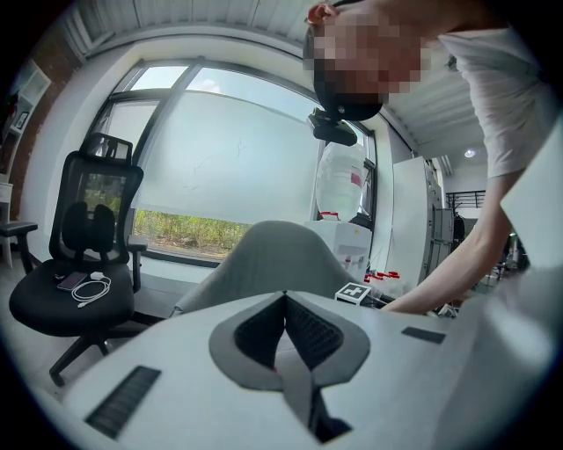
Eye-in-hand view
1. The surface at (x=363, y=151) and the surface at (x=215, y=185): which of them is farther from the lens?
the surface at (x=215, y=185)
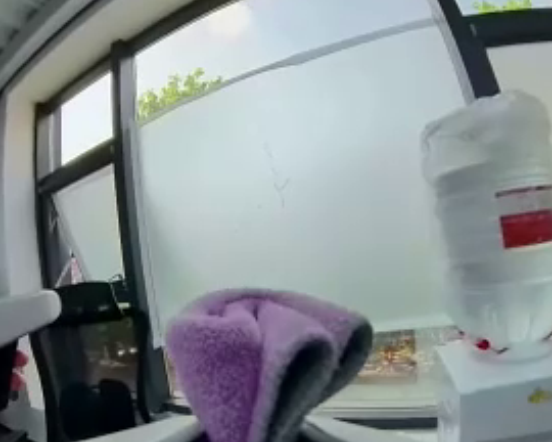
2. The surface at (x=393, y=5) and the surface at (x=107, y=82): which of them is farther from the lens?
the surface at (x=107, y=82)
